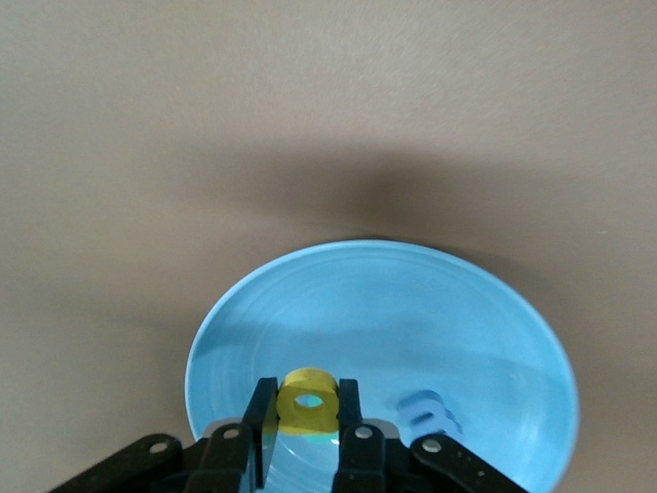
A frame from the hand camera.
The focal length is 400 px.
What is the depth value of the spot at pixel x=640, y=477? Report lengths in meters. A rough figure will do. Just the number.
0.23

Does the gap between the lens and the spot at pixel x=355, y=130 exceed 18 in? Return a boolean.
false

